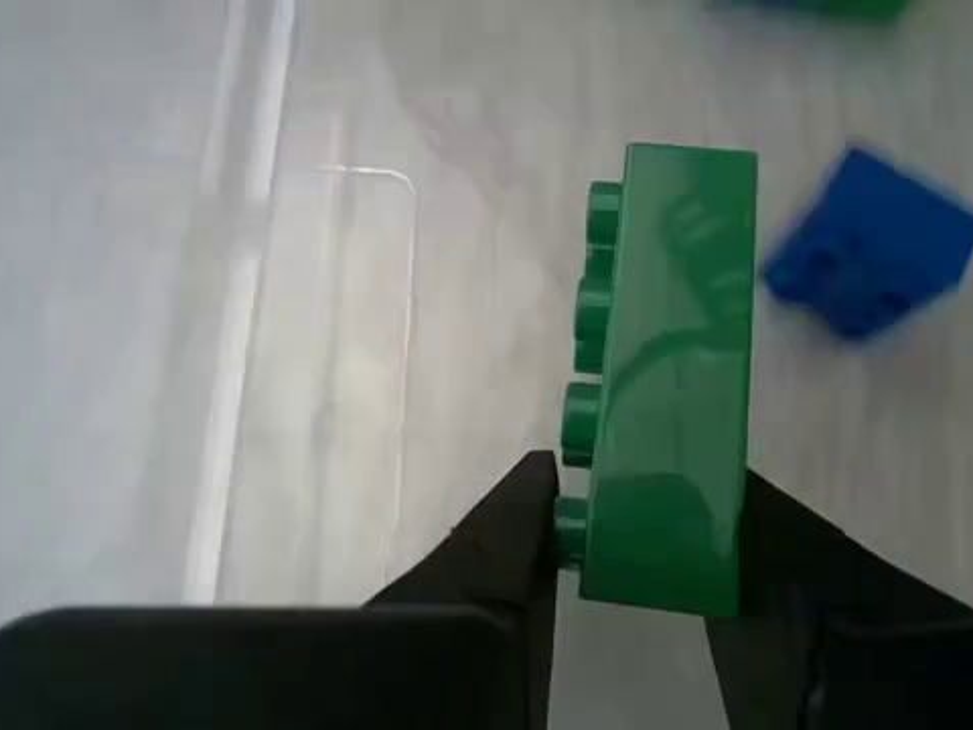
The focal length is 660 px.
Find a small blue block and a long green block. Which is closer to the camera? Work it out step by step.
Small blue block: at (872, 242), depth: about 12.9 cm
Long green block: at (669, 376), depth: about 8.8 cm
Compare the depths: 8.8 < 12.9
Closer to the camera: long green block
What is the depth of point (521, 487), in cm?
8.8
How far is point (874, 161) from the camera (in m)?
0.134
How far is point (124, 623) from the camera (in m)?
0.036
